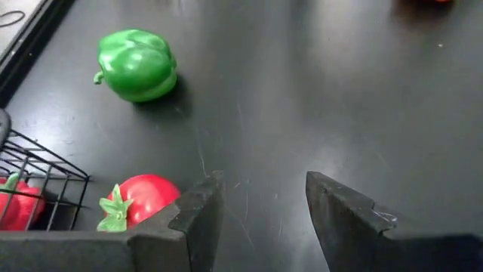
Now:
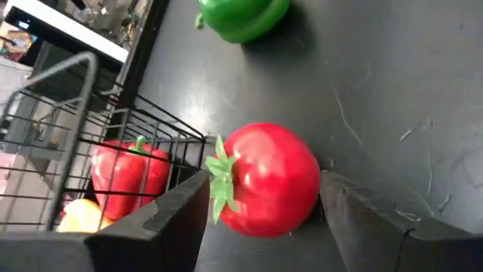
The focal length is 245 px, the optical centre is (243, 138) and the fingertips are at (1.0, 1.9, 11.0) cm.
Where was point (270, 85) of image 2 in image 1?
[151, 137]
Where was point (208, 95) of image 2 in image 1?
[94, 138]
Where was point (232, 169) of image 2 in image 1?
[127, 210]
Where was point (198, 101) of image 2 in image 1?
[83, 142]
